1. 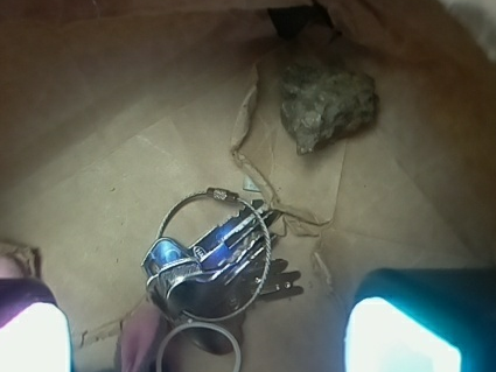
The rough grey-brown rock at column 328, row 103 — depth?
13.4 centimeters.

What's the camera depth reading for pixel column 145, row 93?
15.8 centimeters.

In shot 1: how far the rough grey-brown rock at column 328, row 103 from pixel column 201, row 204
6.3 centimeters.

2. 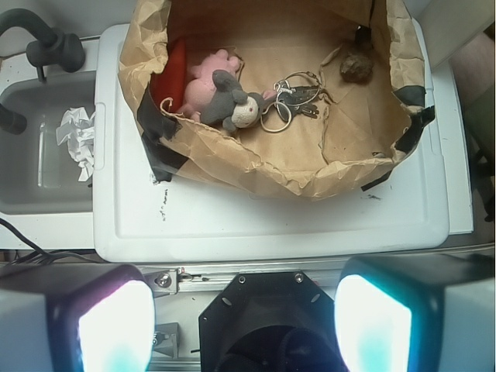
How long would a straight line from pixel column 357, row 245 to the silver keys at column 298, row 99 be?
17.7 centimeters.

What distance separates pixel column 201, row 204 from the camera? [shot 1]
15.7 centimeters.

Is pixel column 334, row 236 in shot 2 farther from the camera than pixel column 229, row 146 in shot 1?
Yes.

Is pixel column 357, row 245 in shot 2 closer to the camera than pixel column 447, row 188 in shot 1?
No.

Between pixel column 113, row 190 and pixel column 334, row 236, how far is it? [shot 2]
25.7 centimeters.

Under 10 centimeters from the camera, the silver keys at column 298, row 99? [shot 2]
No.

